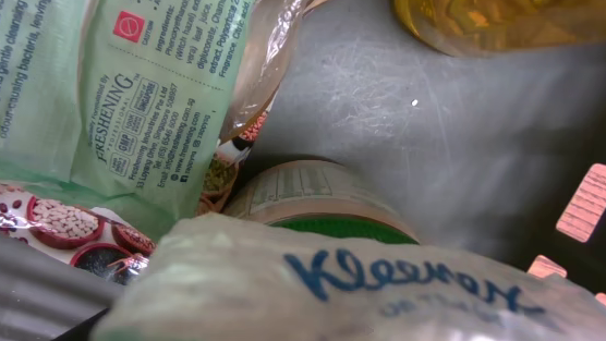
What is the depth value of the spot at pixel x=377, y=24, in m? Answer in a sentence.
It's about 0.122 m away.

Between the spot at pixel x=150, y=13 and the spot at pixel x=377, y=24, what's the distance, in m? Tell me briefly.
Just about 0.077 m.

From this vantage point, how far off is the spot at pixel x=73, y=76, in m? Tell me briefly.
Roughly 0.075 m.

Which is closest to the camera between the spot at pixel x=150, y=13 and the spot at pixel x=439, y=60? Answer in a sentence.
The spot at pixel x=150, y=13 is closer to the camera.

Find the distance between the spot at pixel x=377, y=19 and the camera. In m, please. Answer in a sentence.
I'd say 0.121 m.

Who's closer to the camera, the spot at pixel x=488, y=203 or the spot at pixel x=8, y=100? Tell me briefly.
The spot at pixel x=8, y=100.

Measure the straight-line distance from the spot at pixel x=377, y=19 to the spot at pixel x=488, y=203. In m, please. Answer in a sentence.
It's about 0.082 m.

